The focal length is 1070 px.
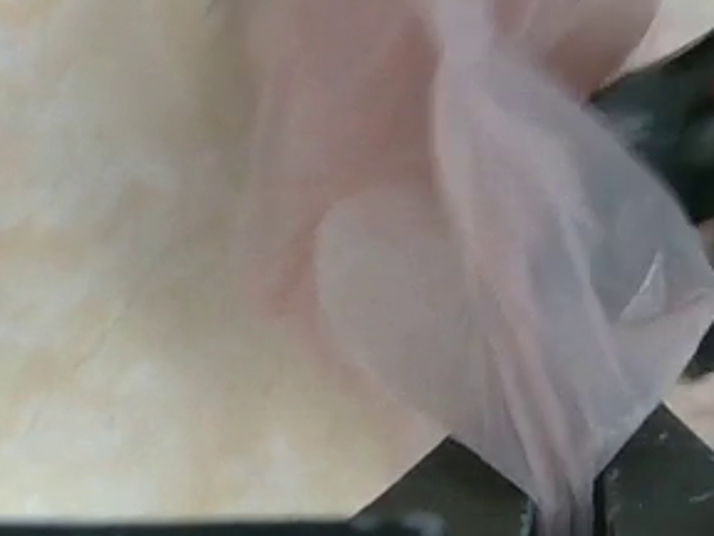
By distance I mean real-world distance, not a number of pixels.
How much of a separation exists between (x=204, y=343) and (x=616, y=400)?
26.1 cm

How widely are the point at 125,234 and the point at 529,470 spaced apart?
27.0 cm

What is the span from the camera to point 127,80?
1.131ft

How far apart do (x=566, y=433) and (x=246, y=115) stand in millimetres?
274

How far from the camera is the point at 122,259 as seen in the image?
345 millimetres

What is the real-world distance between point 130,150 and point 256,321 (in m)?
0.067

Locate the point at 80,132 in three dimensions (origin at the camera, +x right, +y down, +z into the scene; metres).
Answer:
(-0.080, -0.041, 0.340)

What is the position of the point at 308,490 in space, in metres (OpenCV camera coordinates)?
(-0.014, 0.073, 0.368)

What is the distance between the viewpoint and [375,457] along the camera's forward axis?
1.240 ft

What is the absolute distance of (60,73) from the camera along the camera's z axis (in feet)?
1.108

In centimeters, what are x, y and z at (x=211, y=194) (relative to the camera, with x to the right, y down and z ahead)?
(-4.4, -2.4, 35.5)

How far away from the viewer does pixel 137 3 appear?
0.346m

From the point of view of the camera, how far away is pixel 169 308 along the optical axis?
0.351 metres

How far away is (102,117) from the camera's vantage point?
1.124 feet

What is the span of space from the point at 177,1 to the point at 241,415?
133mm

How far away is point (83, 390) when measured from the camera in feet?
1.120

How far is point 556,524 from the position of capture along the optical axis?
7.7 centimetres
